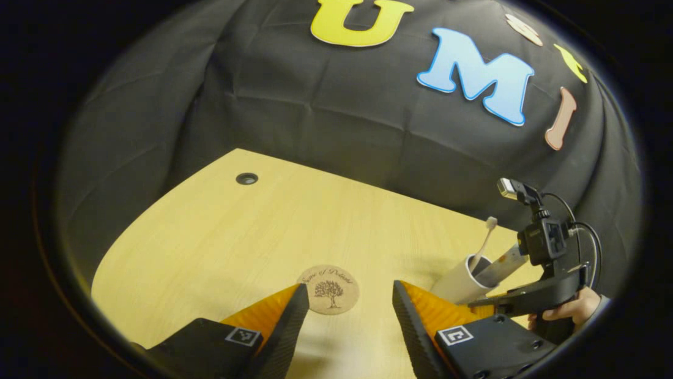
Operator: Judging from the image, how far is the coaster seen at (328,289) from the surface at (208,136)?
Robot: It's about 0.945 meters.
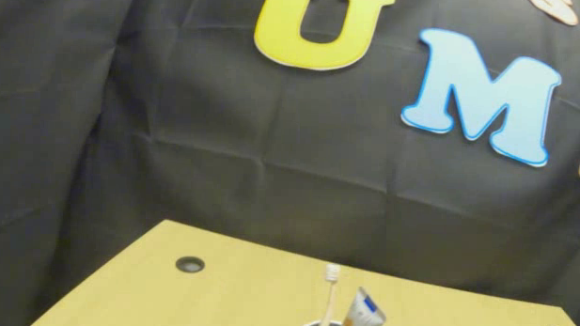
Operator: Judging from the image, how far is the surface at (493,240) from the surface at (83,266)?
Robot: It's about 1.493 meters.
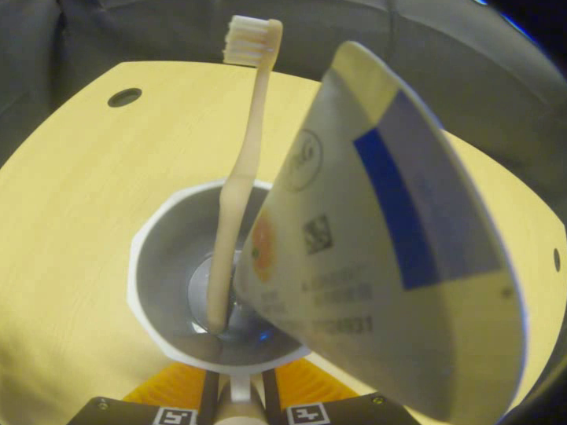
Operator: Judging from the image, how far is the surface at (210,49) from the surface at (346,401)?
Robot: It's about 0.601 meters.
